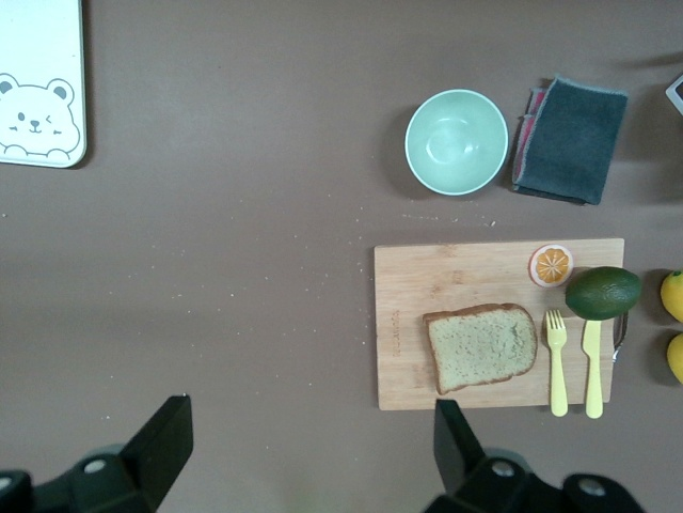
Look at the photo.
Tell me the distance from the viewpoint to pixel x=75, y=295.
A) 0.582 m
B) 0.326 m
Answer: A)
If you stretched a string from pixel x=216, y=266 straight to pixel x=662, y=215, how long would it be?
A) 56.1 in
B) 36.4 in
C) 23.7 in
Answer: C)
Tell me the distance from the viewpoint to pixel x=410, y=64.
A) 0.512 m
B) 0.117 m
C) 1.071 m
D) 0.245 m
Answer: A)
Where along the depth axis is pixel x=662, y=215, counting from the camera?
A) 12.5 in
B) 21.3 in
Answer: B)
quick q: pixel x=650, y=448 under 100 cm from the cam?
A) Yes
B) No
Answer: A)
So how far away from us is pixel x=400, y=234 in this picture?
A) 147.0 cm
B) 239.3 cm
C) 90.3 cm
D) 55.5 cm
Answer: D)
